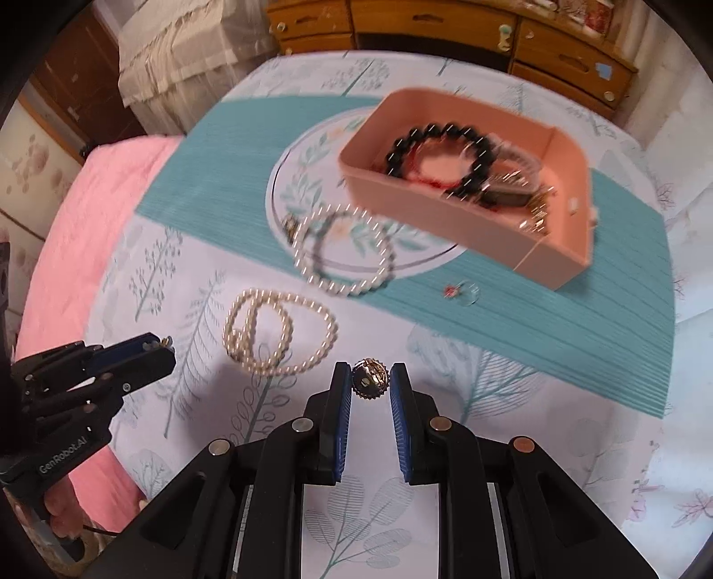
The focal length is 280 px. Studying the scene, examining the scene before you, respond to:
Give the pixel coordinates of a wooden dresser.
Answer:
(445,26)

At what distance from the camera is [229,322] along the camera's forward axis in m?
0.194

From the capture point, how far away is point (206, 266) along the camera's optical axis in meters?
0.214

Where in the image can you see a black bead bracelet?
(439, 153)

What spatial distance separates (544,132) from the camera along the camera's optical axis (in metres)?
0.165

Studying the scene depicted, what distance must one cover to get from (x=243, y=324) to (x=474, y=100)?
0.268 metres

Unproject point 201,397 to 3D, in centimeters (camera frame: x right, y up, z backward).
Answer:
(-13.4, -7.4, -18.2)

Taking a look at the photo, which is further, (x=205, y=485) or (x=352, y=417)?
(x=352, y=417)

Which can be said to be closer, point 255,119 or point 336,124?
point 336,124

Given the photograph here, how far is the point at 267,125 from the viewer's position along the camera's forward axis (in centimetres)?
26.1

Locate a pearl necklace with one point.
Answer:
(279, 332)

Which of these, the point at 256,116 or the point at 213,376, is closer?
the point at 213,376

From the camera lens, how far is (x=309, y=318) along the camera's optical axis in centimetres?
18.7

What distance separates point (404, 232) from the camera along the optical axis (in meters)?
0.195

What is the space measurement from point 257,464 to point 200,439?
16.4cm

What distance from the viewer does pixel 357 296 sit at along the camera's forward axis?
18.7cm

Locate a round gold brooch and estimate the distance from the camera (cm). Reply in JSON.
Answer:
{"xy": [369, 380], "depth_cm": 12.6}

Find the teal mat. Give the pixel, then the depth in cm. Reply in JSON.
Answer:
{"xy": [556, 321], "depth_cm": 16.3}

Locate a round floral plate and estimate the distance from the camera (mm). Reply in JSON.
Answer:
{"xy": [308, 177], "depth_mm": 223}

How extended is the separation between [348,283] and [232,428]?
139mm

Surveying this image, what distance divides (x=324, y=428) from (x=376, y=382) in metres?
0.053

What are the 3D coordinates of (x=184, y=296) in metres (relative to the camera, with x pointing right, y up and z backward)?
(-0.168, 0.009, -0.210)

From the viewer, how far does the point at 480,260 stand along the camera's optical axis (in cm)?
18.2
